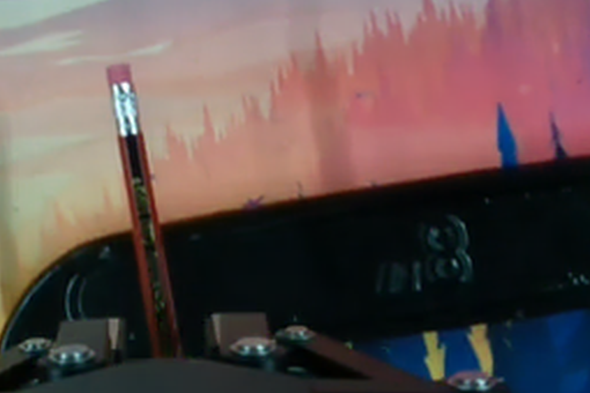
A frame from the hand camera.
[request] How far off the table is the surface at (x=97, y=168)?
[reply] About 0 mm
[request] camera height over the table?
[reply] About 347 mm
